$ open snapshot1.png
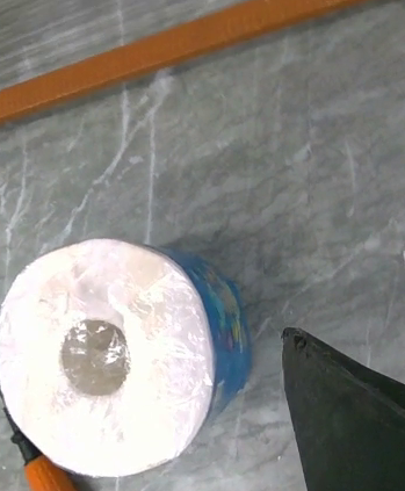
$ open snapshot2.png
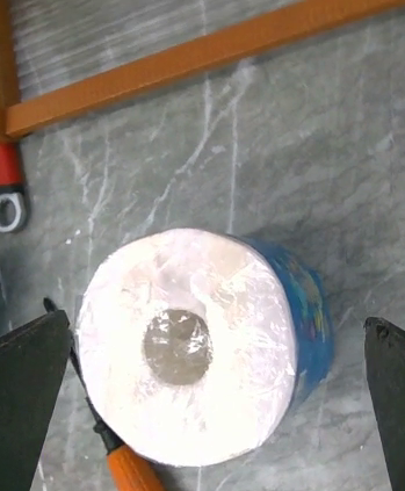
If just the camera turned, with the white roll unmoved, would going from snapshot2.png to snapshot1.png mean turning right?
Yes
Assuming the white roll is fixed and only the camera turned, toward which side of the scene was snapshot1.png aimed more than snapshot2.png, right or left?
Right
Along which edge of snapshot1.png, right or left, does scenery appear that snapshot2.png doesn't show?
Right
